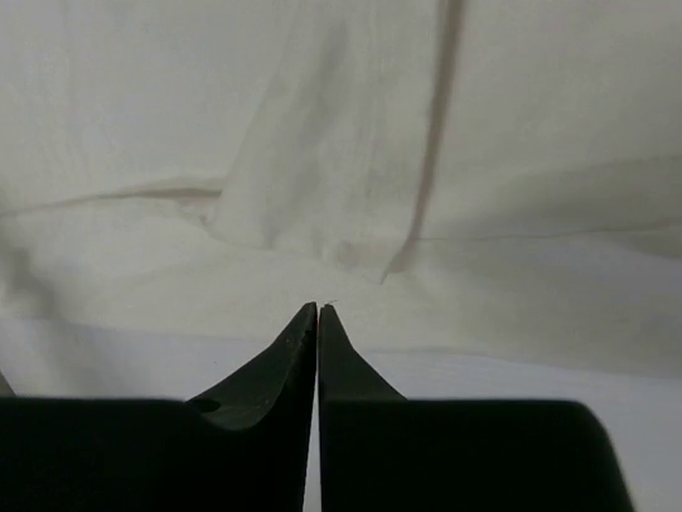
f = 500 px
Please tell me the depth of the spot at column 267, row 61 as seen from the camera. Use inches.
=> around 7.5 in
Where along the depth axis is the spot at column 246, row 276, counting from the camera? Use inches.
=> around 10.2 in
In terms of depth, which comes first from the camera: the spot at column 25, row 365 or the spot at column 615, row 260?
=> the spot at column 615, row 260
Work out which of the spot at column 248, row 216 and the spot at column 445, row 222 is closer to the camera.
=> the spot at column 445, row 222
camera to the spot at column 30, row 347 distance pls
Use inches.
=> around 20.8 in
